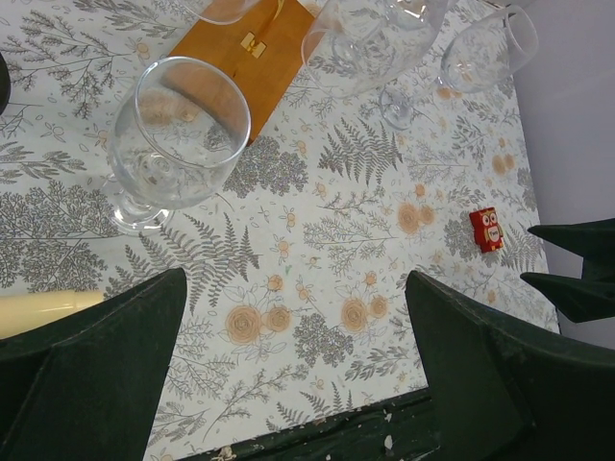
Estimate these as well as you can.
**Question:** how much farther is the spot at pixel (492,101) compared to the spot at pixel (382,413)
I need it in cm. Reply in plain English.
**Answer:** Looks like 25.6 cm.

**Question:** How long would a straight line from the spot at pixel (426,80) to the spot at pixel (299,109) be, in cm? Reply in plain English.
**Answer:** Roughly 27.7 cm in a straight line.

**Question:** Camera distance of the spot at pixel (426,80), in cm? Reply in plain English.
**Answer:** Looks like 62.8 cm.

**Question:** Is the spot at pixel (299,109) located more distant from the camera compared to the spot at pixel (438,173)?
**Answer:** no

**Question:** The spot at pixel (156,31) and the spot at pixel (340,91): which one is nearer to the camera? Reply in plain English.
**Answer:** Pretty sure it's the spot at pixel (156,31).

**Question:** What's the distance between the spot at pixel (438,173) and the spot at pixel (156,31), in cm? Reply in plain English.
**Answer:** Around 44.4 cm.

